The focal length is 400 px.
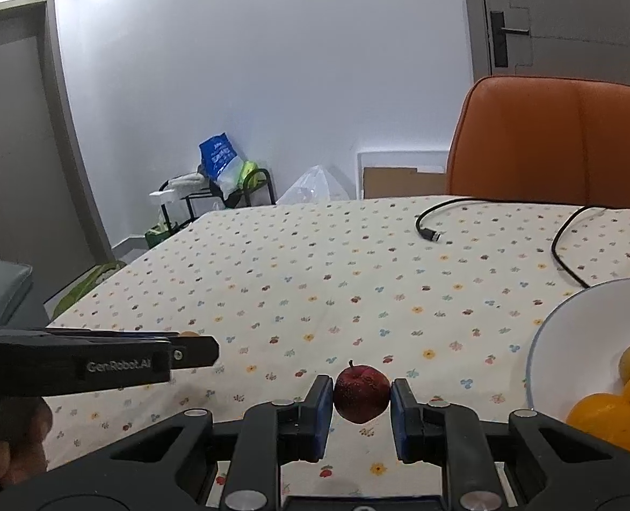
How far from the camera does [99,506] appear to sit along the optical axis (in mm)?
48

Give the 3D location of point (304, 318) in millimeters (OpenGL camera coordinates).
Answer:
(-8, -47, -298)

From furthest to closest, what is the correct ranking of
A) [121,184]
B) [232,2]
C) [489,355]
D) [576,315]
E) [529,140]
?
[121,184], [232,2], [529,140], [489,355], [576,315]

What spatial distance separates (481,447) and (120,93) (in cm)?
260.8

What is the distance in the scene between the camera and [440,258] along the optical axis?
1.107 feet

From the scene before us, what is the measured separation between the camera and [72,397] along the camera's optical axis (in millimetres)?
256

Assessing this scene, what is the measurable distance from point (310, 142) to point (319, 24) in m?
0.54

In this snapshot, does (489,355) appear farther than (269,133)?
No

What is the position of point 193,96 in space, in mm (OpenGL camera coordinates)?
(-648, 828, -1916)

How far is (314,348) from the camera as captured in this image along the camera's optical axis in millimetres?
262

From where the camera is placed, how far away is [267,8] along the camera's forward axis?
1548 mm

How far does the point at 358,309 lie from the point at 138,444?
23.0 centimetres

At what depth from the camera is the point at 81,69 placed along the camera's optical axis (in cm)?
214.2

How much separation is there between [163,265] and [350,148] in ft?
4.51

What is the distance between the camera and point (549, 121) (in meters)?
0.49

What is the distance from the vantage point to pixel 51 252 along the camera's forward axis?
224.9 cm

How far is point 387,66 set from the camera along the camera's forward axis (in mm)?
1472

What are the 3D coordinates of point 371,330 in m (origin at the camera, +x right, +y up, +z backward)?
(0.038, -0.051, -0.266)

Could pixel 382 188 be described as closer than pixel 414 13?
No

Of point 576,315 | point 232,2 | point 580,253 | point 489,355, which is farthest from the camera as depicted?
point 232,2

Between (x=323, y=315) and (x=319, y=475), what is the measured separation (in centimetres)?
13.9

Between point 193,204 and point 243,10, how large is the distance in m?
1.10

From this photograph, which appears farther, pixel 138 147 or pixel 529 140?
pixel 138 147
